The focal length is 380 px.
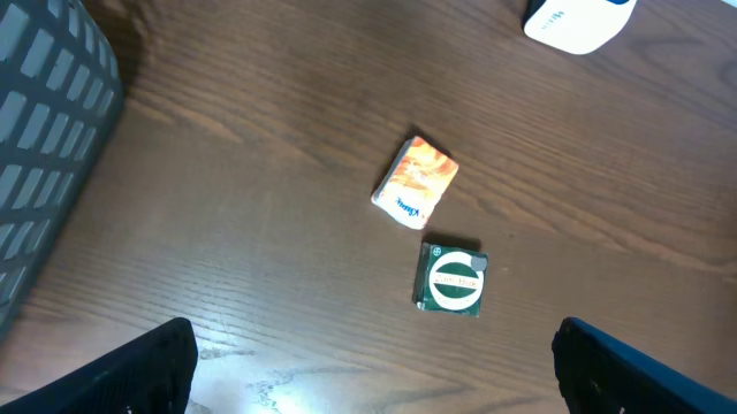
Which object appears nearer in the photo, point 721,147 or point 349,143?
point 349,143

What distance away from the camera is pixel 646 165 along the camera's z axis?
44.2 centimetres

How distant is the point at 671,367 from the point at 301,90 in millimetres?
530

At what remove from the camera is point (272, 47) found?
1.146 ft

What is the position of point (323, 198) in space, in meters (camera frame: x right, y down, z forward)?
(-0.047, -0.009, 0.356)

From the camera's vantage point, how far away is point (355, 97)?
36.6 centimetres

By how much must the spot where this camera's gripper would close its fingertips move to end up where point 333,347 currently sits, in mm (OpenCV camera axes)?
(-36, 99, 260)

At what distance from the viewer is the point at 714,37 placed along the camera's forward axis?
1.552 feet

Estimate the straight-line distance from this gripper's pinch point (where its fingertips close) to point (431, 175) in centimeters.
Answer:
26.9

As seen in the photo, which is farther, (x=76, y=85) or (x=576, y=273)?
(x=576, y=273)

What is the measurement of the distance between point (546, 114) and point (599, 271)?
0.189 m

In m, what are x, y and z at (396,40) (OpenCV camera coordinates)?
(0.025, -0.169, 0.377)

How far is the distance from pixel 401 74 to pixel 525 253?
0.231 m

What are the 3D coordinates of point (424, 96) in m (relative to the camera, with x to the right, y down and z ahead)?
(0.053, -0.115, 0.382)

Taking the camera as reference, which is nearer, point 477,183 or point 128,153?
point 128,153

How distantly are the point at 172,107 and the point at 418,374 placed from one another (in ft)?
1.123

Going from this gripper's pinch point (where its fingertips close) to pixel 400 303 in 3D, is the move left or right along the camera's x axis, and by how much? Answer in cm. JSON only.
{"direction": "right", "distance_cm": 2.9}

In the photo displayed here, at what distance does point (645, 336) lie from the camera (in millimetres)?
435

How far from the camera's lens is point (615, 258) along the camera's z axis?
428 millimetres

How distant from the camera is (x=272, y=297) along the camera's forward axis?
0.344 metres

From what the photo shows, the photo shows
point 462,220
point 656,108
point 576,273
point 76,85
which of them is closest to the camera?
point 76,85

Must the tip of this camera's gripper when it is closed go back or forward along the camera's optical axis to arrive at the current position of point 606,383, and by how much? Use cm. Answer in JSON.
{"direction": "back", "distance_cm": 2.4}

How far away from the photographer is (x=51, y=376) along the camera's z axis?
303 millimetres

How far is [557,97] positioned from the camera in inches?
16.43

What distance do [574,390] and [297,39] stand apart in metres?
0.358

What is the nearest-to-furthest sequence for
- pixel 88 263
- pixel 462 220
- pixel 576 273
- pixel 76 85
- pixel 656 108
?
pixel 76 85, pixel 88 263, pixel 462 220, pixel 576 273, pixel 656 108

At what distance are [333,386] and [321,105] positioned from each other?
0.269 metres
